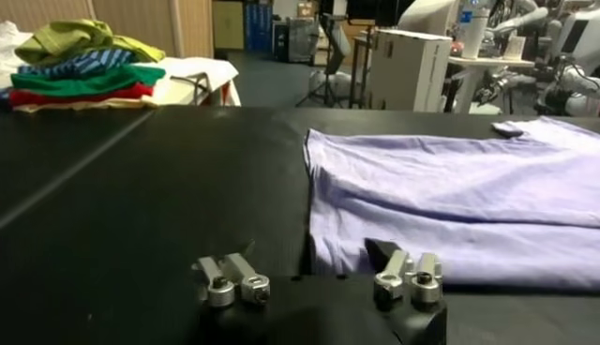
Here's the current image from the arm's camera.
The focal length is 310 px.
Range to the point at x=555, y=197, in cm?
33.1 cm
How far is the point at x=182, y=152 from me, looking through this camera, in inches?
15.9 in
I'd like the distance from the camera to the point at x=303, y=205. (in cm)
30.5 cm
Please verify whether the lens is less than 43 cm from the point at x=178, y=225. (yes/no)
yes
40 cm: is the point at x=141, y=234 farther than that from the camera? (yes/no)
no
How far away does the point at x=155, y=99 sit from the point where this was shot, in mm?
586 mm
